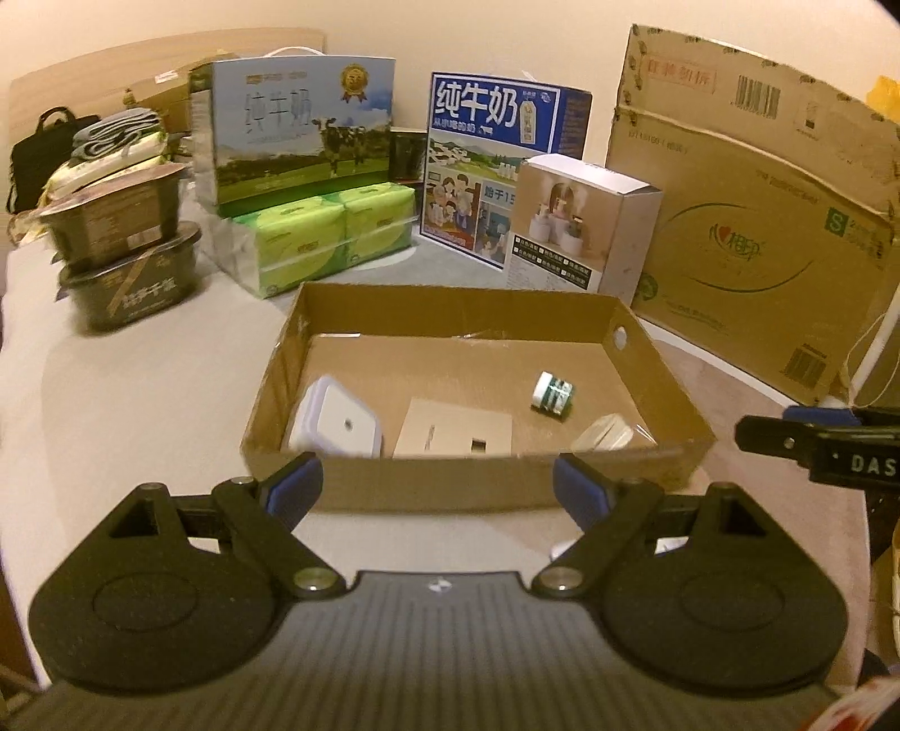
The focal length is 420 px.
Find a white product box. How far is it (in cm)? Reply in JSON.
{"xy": [579, 225], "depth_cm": 41.1}
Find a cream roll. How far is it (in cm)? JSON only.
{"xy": [604, 432], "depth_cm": 30.7}
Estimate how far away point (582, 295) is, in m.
0.424
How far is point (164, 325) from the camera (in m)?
0.427
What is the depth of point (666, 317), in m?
0.512
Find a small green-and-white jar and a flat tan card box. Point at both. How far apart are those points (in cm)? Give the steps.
Small green-and-white jar: at (552, 393), depth ~ 35.5 cm
Flat tan card box: at (453, 436), depth ~ 32.9 cm
Offset across the image ~ 9.3 cm
Depth offset = 35.5 - 32.9 = 2.6 cm
Straight-line distance = sqrt(offset across the image**2 + depth offset**2) = sqrt(9.3**2 + 2.6**2) = 9.7 cm
